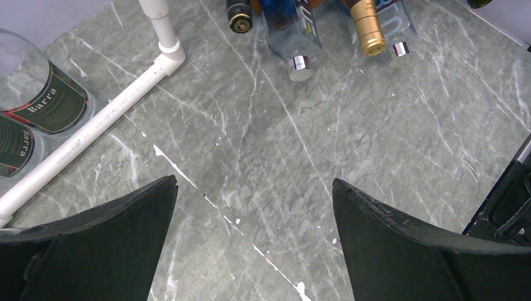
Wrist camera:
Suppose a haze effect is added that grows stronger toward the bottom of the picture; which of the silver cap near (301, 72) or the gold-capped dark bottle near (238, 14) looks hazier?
the silver cap
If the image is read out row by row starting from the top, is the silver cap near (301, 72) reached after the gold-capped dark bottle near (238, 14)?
yes
